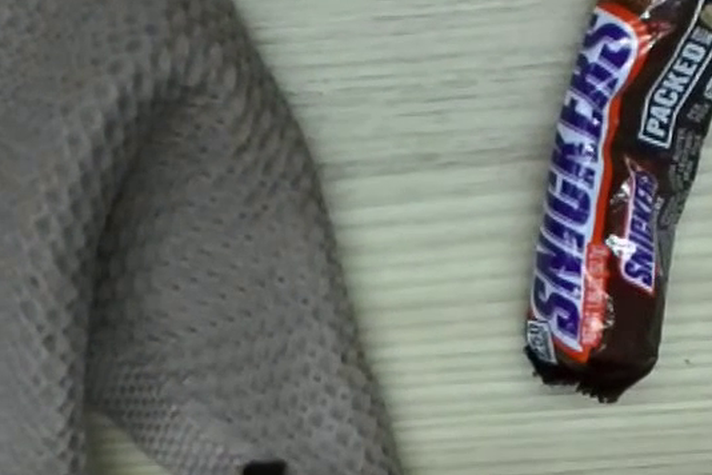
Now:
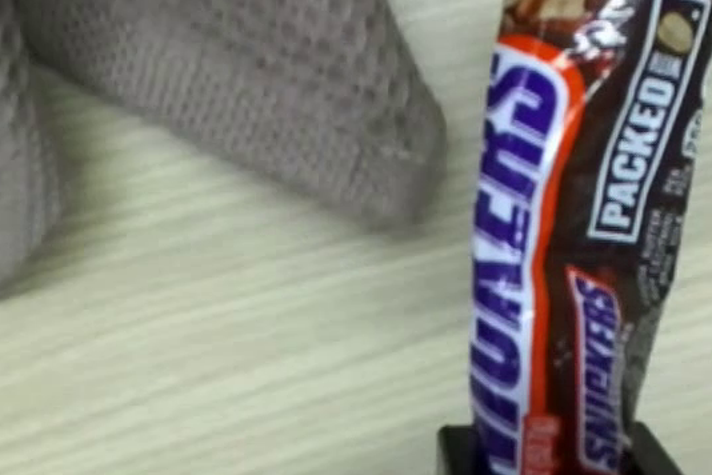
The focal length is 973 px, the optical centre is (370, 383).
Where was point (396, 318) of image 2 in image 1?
out of view
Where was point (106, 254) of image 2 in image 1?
out of view
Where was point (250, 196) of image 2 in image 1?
out of view
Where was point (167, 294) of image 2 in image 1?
out of view
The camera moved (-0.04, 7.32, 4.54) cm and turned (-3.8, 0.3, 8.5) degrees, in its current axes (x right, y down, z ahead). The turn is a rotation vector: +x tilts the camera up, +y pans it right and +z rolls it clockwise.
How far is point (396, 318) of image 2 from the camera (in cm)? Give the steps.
Same point in image 1: out of view, so can't triangulate
Estimated depth: about 22.7 cm
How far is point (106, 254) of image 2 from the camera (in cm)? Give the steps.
Same point in image 1: out of view, so can't triangulate
Estimated depth: about 22.6 cm
